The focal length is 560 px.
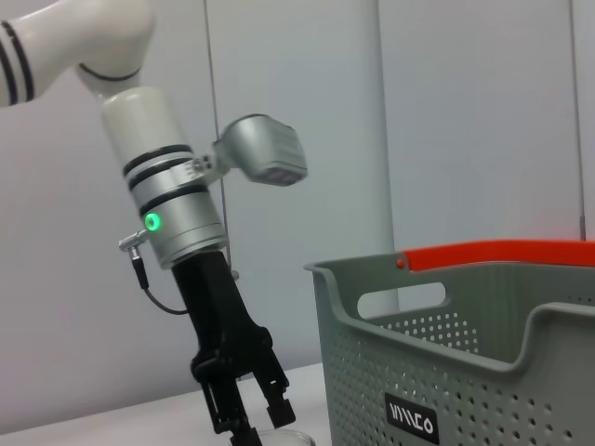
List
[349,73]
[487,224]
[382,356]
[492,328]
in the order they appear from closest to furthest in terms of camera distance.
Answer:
1. [382,356]
2. [492,328]
3. [487,224]
4. [349,73]

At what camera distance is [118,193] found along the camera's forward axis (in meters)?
0.80

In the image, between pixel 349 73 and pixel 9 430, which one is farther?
pixel 349 73

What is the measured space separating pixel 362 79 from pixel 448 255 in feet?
1.37

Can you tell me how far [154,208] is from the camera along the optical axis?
48.0 cm

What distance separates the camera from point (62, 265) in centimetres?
77.4

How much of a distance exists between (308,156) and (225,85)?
0.17m

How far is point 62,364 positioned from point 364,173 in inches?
21.02

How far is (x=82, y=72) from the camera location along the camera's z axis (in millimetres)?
491

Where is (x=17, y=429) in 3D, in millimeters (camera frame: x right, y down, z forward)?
(-368, 262, 731)

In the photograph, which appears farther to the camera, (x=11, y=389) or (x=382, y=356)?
(x=11, y=389)

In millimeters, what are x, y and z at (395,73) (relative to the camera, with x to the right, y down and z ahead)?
(142, -235, 869)

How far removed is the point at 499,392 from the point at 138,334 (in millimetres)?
616

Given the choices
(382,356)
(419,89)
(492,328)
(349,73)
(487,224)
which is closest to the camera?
(382,356)

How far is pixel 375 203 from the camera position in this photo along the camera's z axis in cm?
93.8

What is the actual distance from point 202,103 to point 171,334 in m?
0.34

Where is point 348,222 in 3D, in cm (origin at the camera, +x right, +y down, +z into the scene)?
(7.4, -0.7, 92.4)

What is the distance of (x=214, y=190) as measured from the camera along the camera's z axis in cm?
85.0

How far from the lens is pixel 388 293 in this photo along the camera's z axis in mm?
957

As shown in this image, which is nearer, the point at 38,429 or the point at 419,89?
the point at 38,429

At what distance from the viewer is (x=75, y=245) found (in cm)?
78.1

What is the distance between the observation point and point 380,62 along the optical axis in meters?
0.92

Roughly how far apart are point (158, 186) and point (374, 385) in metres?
0.24
